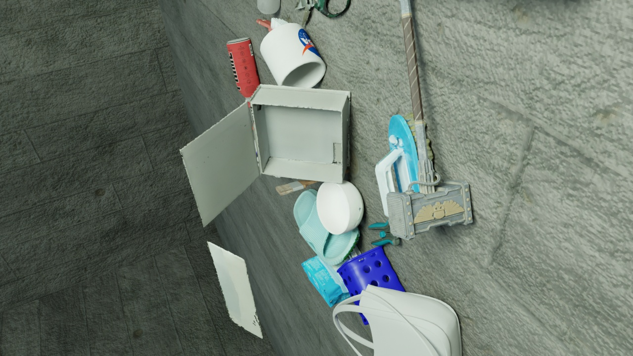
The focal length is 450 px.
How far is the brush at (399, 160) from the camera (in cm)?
61.3
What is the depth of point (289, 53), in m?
0.794
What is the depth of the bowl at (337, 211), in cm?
87.0
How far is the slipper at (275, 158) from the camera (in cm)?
118.8
